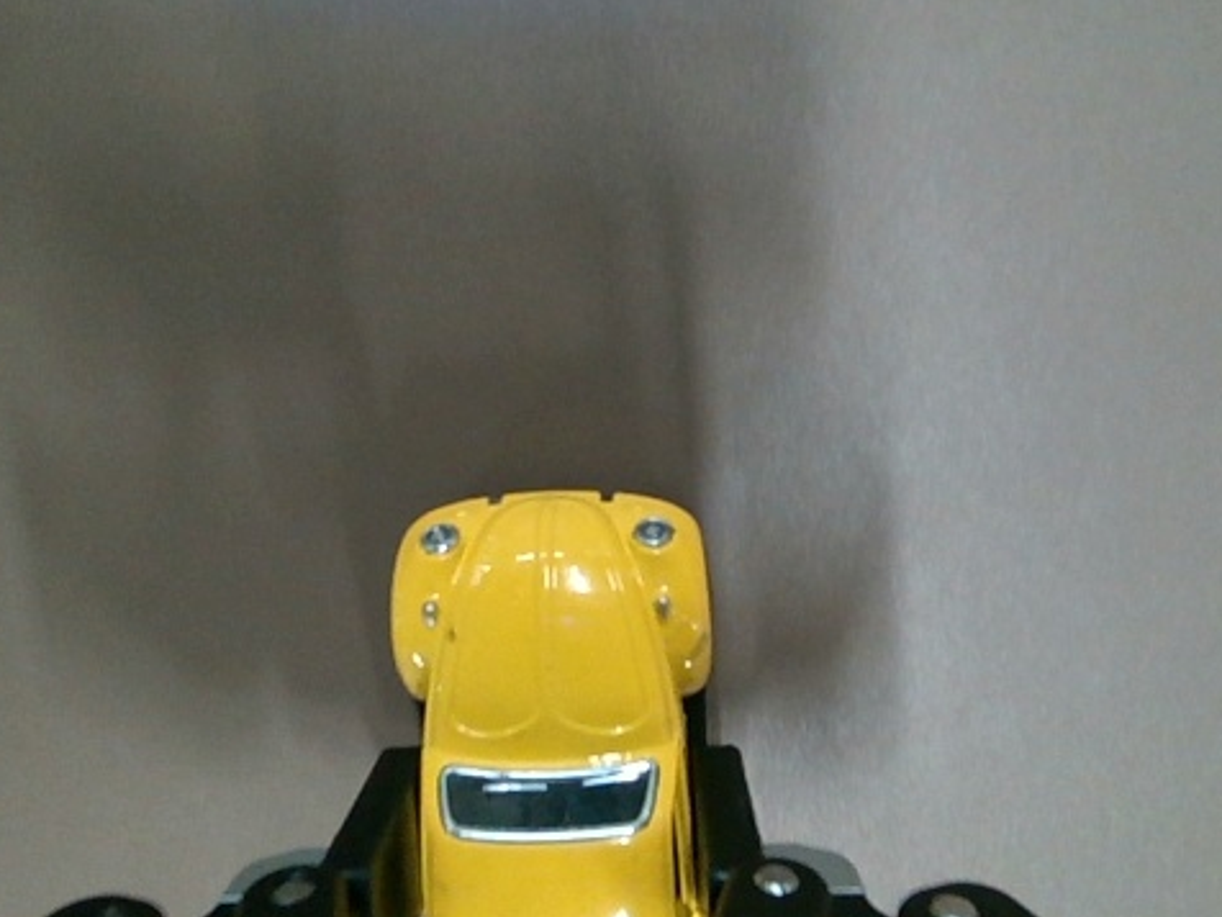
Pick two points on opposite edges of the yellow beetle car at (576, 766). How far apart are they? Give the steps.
True size ~ 3.3 cm
Edge pixels: (422, 766), (686, 766)
Size in pixels = 686 - 422 = 264 px
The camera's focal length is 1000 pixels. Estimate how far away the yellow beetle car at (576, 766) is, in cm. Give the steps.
Distance from the camera = focal length * true size / size in pixels = 1000 * 3.3 / 264 = 12.5 cm
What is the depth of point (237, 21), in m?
0.148
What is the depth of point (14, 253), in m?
0.153
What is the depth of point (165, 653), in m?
0.162
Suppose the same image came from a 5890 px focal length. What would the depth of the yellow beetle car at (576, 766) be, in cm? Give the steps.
Distance from the camera = focal length * true size / size in pixels = 5890 * 3.3 / 264 = 73.6 cm
